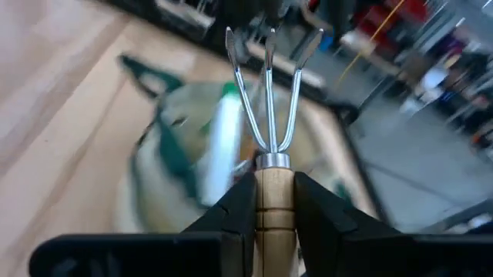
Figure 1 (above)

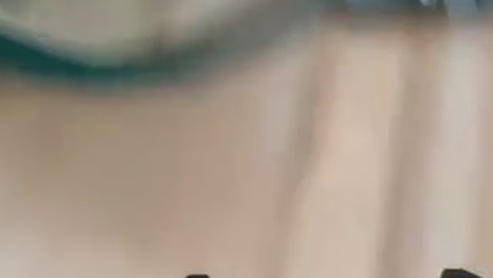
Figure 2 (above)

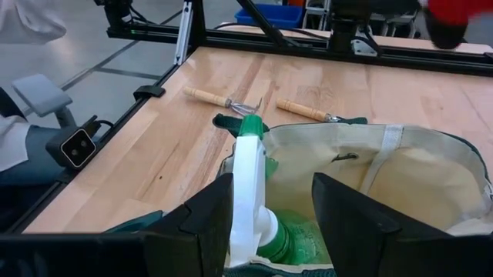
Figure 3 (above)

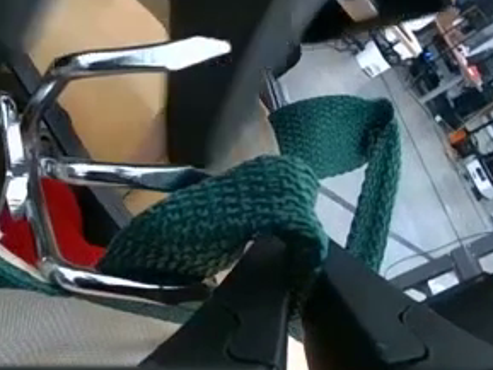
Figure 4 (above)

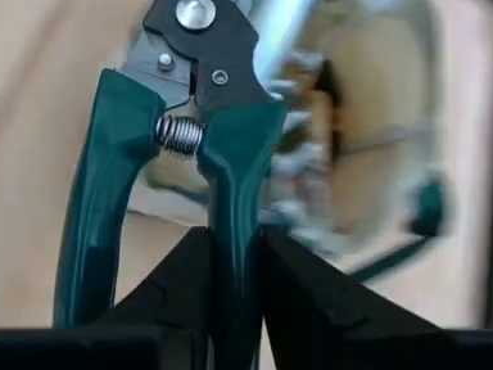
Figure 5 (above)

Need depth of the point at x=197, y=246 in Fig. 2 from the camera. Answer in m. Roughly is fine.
0.24
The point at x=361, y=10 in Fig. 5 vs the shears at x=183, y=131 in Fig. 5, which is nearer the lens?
shears at x=183, y=131 in Fig. 5
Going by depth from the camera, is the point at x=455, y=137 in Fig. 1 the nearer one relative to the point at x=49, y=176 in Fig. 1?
Nope
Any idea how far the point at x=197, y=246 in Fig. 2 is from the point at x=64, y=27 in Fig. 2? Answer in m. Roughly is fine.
0.12
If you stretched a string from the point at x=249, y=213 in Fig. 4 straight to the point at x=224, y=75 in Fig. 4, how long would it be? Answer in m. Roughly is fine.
0.03
